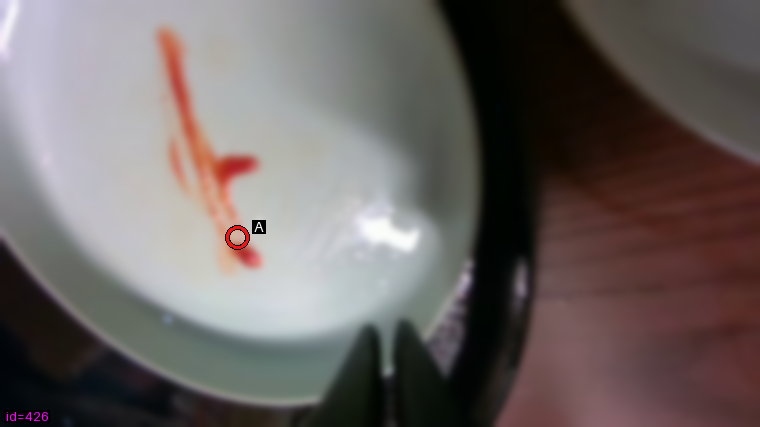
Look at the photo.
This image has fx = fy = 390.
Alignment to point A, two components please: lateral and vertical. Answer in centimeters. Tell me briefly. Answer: 5.3 centimeters to the left and 0.1 centimeters up, roughly.
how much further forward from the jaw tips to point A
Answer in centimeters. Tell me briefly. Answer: About 5.7 centimeters along the axis.
